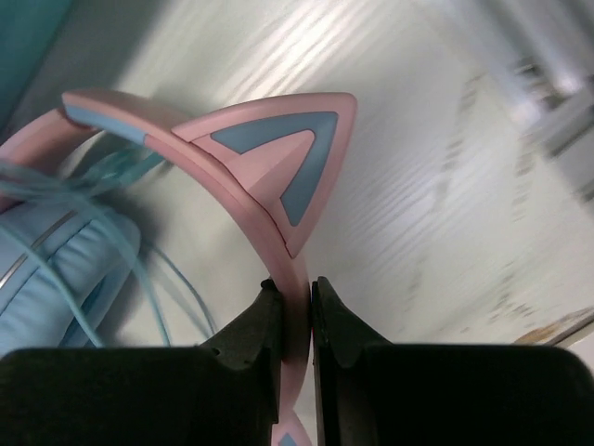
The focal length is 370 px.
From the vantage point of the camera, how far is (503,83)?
139 mm

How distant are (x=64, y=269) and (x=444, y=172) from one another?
0.499ft

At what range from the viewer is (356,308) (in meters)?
0.180

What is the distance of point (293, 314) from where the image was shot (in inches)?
4.56

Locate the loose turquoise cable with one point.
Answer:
(148, 285)

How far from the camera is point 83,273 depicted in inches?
5.26

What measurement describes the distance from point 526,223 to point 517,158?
0.030 meters

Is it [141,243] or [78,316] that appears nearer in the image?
[78,316]

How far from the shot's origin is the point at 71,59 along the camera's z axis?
14.5cm

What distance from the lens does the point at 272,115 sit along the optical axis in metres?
0.098

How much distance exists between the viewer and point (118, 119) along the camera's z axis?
0.320 feet

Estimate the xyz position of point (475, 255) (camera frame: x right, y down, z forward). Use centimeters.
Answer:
(7.9, 1.3, 16.6)

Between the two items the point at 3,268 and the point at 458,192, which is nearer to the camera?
the point at 3,268

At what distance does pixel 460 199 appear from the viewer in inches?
6.18

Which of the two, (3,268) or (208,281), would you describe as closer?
(3,268)

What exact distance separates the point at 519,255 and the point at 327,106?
122 millimetres

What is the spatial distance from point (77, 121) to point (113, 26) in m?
0.057

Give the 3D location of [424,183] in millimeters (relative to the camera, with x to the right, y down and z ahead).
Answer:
(53, -18, 156)
